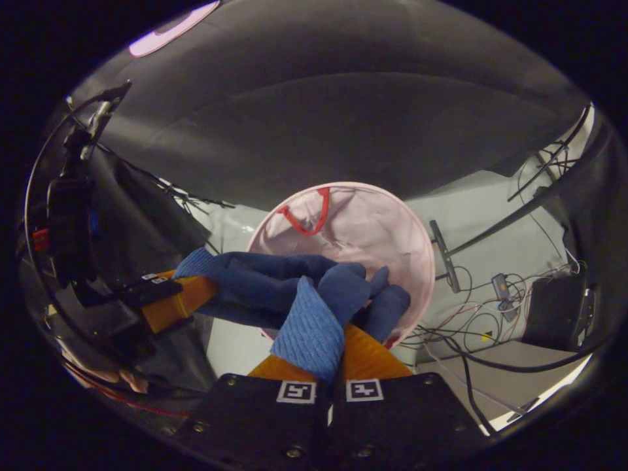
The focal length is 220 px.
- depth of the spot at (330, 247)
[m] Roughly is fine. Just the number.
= 0.53
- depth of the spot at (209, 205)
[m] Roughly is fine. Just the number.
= 1.10
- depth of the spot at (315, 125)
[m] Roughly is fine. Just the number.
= 0.42
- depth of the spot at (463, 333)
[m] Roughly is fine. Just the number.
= 0.50
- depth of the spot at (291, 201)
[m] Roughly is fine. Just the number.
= 0.40
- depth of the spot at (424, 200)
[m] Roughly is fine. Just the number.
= 0.78
